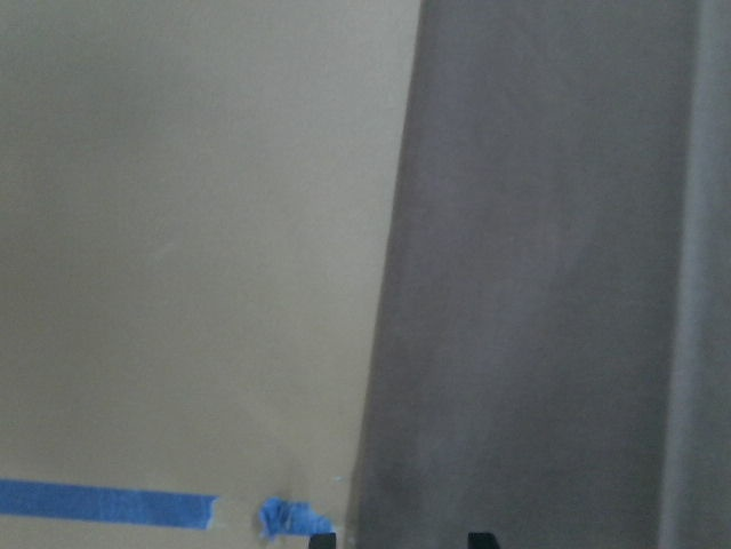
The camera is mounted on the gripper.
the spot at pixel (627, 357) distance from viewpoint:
187 millimetres
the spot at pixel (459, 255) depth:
180 millimetres
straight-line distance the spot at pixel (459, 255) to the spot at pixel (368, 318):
38 millimetres
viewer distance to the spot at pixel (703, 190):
195 millimetres
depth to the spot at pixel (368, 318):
174 millimetres
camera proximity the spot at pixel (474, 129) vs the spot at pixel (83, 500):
the spot at pixel (83, 500)
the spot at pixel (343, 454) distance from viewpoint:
170 millimetres
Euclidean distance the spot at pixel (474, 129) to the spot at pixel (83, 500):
171 millimetres
